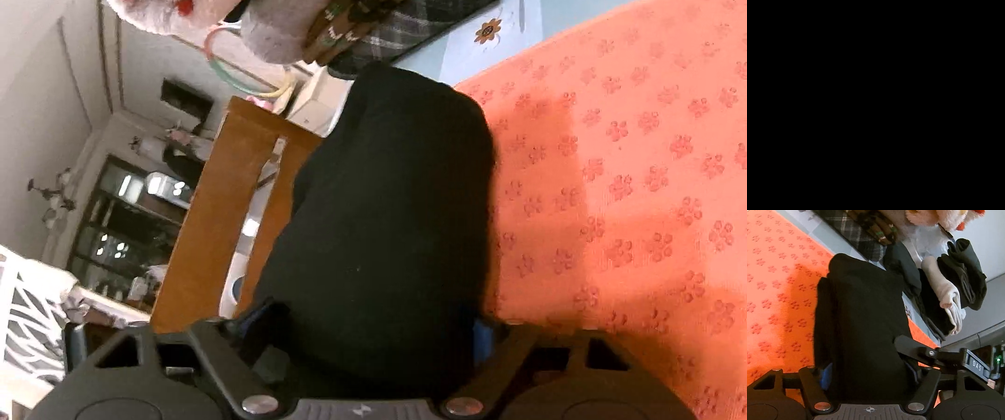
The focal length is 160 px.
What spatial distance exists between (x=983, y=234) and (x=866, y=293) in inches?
52.19

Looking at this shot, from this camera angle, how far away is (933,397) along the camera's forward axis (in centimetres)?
6.6

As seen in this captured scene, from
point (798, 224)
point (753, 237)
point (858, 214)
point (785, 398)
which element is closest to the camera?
point (785, 398)

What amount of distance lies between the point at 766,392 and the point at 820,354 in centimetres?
9.0

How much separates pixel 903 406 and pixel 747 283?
0.546ft

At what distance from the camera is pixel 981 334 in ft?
3.974

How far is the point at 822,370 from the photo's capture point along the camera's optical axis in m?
0.096

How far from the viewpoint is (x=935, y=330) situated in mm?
647

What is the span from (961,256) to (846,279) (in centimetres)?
49.8

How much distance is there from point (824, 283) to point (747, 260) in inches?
4.02

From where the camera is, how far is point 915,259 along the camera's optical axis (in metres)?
0.765

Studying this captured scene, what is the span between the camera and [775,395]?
0.058 m

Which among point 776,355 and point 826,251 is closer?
point 776,355

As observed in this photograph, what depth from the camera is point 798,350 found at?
14.4 cm

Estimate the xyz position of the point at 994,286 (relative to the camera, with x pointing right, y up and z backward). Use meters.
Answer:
(1.218, 0.309, -1.289)

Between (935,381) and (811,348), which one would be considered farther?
(811,348)

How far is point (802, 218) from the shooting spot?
234mm

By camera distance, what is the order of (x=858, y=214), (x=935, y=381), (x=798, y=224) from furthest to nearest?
(x=858, y=214)
(x=798, y=224)
(x=935, y=381)

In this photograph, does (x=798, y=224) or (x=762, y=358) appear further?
(x=798, y=224)

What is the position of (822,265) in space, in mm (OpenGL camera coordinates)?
(-83, 78, -231)

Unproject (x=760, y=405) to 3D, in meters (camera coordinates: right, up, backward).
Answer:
(-0.051, -0.039, -0.048)

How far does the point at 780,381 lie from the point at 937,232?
3.028 feet

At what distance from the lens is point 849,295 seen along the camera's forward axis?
15.5 cm
